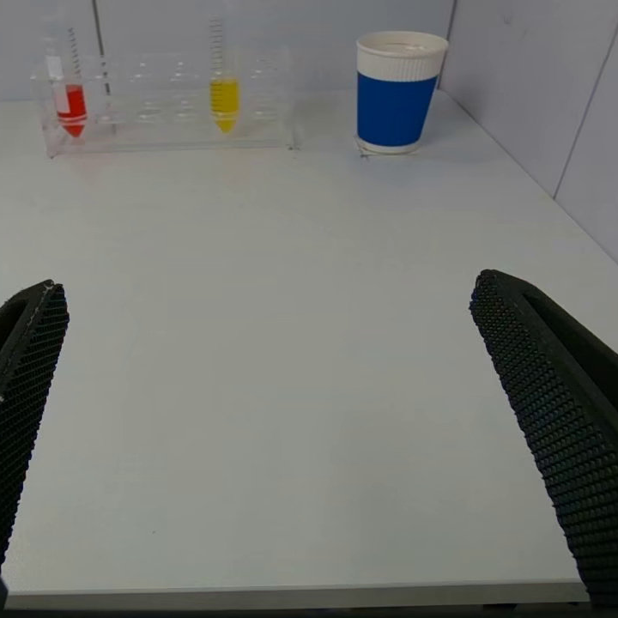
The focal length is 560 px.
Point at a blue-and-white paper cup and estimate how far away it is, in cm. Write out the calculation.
Position in the image: (399, 57)
Edge pixels: (357, 92), (433, 92)
Span in the image = 433 - 357 = 76 px
True span ≈ 6.4 cm
Distance from the camera = focal length * true span / span in the image = 560 * 6.4 / 76 = 47.2 cm
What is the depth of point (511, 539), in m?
0.226
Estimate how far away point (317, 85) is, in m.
0.668
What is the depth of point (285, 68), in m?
0.572
